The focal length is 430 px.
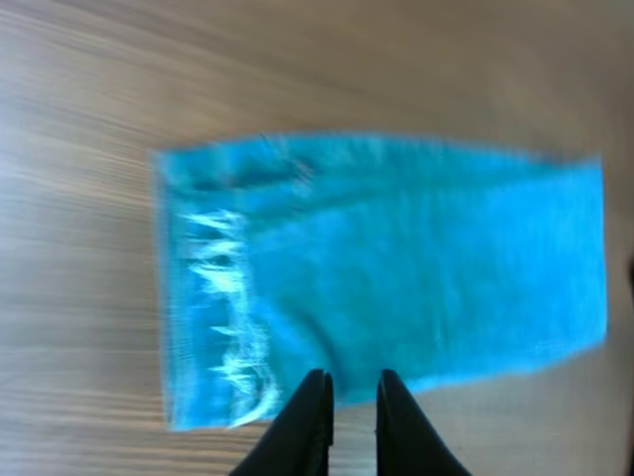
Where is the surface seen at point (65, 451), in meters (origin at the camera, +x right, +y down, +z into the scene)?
(-0.163, 0.139, 0.292)

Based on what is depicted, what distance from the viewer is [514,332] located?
16.96 inches

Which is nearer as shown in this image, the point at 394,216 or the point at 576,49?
the point at 394,216

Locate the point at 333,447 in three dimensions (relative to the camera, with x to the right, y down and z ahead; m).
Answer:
(0.015, 0.179, 0.366)

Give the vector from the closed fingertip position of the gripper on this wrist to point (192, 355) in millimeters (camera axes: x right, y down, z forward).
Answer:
(-97, 51, 224)

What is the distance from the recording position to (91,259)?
11.81 inches

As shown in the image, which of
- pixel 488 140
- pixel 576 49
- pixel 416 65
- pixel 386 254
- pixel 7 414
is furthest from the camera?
pixel 576 49

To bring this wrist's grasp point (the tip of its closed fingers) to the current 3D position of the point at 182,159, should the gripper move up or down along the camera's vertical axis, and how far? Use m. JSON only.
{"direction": "up", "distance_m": 0.091}

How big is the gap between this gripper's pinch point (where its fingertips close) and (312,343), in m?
0.257

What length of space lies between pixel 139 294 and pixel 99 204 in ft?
0.218

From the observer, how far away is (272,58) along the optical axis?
351 millimetres

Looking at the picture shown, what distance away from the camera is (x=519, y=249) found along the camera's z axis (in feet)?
1.427

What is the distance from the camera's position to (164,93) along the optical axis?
0.319 meters

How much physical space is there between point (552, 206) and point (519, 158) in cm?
6.6

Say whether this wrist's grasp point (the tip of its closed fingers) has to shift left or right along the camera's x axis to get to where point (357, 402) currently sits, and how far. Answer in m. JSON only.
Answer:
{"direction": "right", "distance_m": 0.027}

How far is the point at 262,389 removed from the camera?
33.0 cm

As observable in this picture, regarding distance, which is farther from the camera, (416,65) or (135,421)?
(416,65)

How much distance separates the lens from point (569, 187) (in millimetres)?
467

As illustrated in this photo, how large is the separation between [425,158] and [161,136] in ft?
0.762

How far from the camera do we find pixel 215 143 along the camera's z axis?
13.10 inches

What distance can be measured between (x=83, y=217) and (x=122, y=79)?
9.9 cm

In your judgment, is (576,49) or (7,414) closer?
(7,414)

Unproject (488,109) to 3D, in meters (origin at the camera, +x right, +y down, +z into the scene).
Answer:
(0.182, -0.137, 0.440)

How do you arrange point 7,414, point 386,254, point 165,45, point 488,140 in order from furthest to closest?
1. point 488,140
2. point 386,254
3. point 165,45
4. point 7,414

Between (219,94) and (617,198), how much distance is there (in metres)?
0.509

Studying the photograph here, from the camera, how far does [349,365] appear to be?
0.358 meters

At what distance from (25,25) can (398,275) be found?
320 mm
